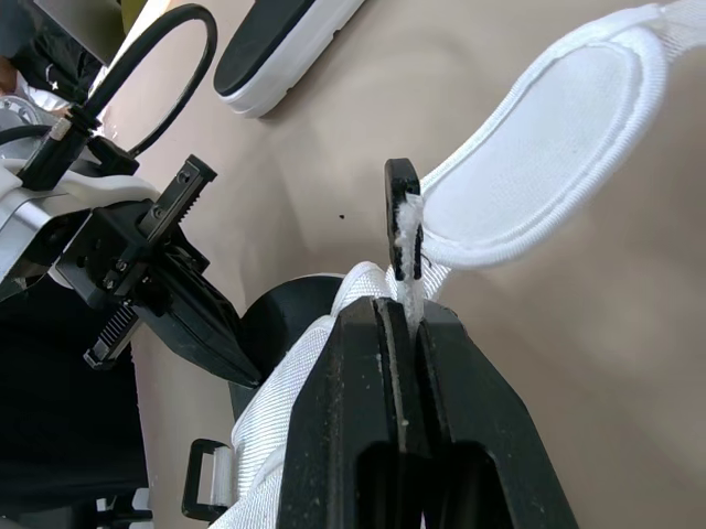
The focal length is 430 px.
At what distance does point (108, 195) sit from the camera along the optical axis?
7.28 inches

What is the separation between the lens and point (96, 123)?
15.2 centimetres

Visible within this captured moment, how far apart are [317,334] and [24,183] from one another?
0.115 m

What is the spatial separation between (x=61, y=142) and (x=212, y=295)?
0.283 feet

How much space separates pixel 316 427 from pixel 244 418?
120 mm

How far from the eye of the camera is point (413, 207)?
0.077 metres

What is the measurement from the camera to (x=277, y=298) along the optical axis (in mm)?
197

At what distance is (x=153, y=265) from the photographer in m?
0.193

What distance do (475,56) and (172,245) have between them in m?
0.167

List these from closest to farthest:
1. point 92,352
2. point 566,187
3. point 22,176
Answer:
point 566,187 → point 22,176 → point 92,352

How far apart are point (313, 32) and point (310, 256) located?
0.133 m

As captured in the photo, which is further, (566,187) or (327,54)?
(327,54)

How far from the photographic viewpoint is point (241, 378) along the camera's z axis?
0.604 feet

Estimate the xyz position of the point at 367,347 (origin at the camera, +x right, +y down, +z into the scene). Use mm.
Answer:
(2, 14, 70)

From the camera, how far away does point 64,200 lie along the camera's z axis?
0.519ft

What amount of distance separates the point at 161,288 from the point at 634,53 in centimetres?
18.9

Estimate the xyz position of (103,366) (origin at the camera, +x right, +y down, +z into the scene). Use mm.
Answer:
(-134, 54, 225)

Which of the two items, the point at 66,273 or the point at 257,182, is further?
the point at 257,182

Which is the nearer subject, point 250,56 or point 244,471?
point 244,471

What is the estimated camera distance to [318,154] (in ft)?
0.817

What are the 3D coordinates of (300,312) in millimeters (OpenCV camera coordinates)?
(-23, 20, 185)

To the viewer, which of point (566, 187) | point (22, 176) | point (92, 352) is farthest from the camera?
point (92, 352)

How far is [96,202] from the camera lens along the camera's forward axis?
0.586ft
